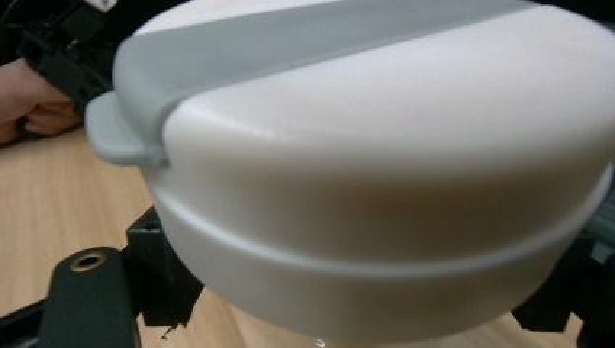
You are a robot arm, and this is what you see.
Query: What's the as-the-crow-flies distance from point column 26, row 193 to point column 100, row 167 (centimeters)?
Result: 6 centimeters or so.
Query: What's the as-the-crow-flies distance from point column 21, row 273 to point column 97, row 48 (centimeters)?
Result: 22 centimeters or so.
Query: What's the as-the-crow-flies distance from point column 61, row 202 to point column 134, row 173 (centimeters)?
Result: 6 centimeters or so.
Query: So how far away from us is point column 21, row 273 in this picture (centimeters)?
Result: 20 centimeters, roughly.
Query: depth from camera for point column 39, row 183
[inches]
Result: It's 11 inches away.
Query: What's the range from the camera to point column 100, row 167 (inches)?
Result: Roughly 11 inches.
